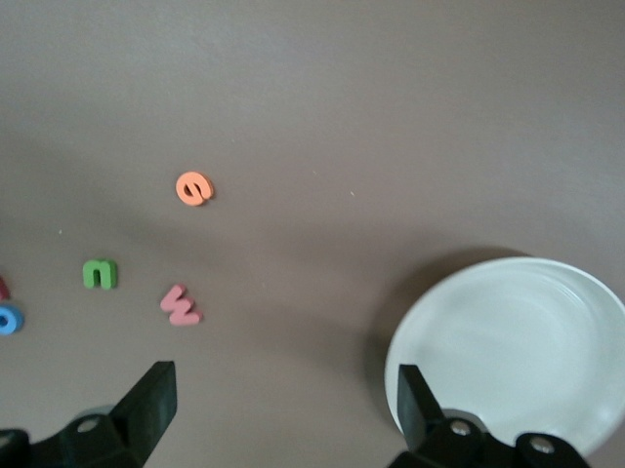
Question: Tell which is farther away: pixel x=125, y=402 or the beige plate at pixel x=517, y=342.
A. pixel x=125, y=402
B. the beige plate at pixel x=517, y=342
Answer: B.

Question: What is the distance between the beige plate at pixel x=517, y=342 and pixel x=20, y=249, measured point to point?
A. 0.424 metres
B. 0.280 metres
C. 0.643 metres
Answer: A.

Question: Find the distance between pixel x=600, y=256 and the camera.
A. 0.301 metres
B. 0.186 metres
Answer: A.

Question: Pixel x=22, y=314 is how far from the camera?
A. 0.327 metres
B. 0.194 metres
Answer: A.

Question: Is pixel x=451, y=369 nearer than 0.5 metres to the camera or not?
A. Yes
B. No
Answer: A.

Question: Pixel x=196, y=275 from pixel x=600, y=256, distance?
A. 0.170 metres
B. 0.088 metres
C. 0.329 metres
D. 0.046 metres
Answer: C.

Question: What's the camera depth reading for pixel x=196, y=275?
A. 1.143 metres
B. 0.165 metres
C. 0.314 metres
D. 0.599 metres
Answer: C.

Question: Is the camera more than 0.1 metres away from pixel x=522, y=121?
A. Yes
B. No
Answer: A.

